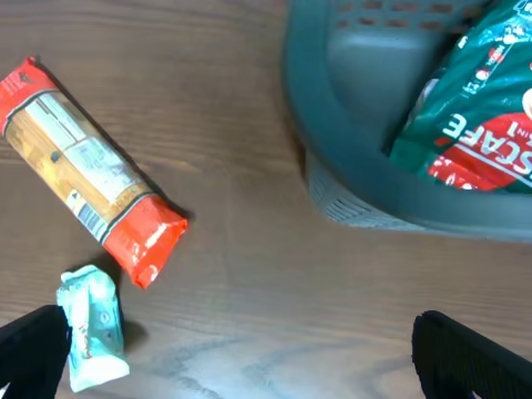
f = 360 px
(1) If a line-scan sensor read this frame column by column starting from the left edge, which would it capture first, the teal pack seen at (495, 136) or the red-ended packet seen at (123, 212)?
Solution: the red-ended packet
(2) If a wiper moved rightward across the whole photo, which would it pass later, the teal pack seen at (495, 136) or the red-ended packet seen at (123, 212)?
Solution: the teal pack
